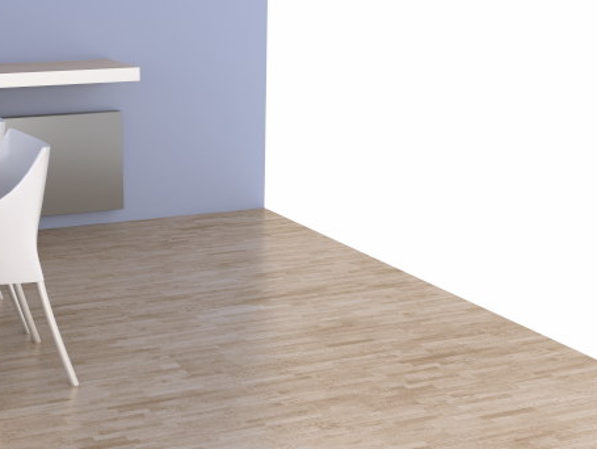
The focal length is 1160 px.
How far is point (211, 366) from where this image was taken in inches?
157

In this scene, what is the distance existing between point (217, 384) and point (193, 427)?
37cm

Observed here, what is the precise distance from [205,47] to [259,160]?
0.69 m

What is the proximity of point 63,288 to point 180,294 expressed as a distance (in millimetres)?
510

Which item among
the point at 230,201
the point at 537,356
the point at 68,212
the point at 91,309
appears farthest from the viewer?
the point at 230,201

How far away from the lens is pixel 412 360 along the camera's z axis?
4113mm

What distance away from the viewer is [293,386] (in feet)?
12.6

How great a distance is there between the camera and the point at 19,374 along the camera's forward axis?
3869mm

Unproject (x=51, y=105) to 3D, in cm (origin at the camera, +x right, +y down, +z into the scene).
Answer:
(-123, -59, 581)

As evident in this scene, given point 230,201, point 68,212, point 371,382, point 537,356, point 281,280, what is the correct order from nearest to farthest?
point 371,382 → point 537,356 → point 281,280 → point 68,212 → point 230,201

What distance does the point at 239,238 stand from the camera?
5.80m

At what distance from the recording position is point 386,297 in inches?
191

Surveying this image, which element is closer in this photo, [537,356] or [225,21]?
[537,356]

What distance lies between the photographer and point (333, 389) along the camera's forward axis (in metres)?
3.82

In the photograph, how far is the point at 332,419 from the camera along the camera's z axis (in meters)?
3.57

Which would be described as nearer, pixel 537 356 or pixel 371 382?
pixel 371 382

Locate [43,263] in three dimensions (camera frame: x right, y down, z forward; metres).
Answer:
(-1.17, 0.17, 5.27)

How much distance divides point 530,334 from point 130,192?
97.9 inches

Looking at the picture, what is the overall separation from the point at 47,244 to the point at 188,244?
684 millimetres

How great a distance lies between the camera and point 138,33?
19.5ft

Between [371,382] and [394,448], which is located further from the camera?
[371,382]

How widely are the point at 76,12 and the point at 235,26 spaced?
863 millimetres

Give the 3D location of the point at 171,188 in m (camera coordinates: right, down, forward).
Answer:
(-0.68, -0.19, 6.20)
